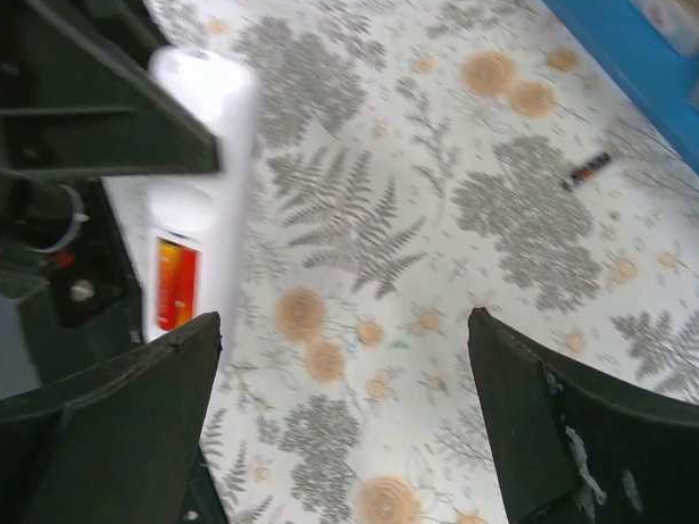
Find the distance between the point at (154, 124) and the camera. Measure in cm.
About 15.9 centimeters.
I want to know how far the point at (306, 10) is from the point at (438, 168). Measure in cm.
About 20.7 centimeters.
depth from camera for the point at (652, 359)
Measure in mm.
About 273 millimeters.
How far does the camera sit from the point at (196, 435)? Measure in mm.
About 125 millimeters.
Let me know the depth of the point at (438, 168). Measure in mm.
About 340 millimeters.
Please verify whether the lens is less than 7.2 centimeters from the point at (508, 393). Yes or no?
No.
